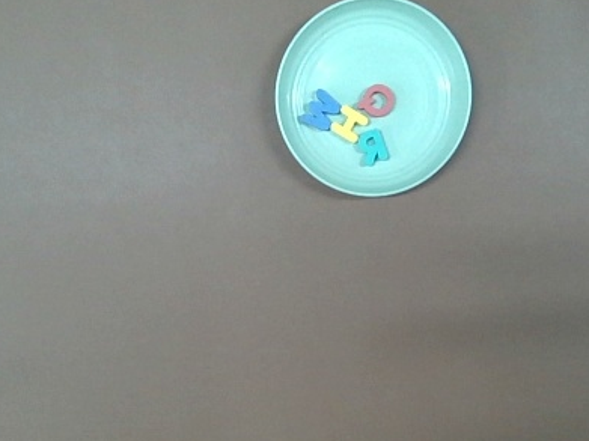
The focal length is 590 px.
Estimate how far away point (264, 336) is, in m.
0.661
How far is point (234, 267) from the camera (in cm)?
64.9
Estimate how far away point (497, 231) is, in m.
0.638
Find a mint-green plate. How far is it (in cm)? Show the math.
Position in the image: (363, 42)
Endpoints: (276, 96), (470, 96)
Apparent span = 470 - 276 = 194 px
True span ~ 19.8 cm
Depth = focal length * true span / apparent span = 590 * 19.8 / 194 = 60.2 cm
